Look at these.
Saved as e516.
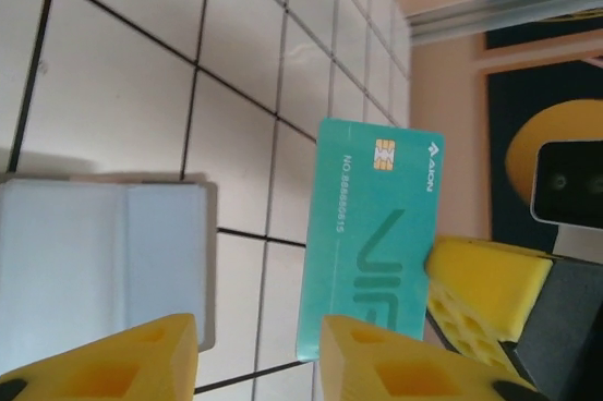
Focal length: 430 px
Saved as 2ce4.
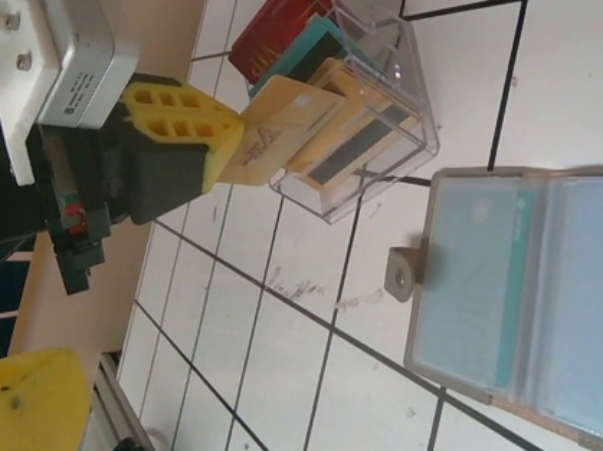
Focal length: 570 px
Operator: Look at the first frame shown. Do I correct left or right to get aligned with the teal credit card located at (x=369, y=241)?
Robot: Going by the photo, right.
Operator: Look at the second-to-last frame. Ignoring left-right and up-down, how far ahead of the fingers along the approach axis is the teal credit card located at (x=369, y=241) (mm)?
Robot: Looks like 61 mm.
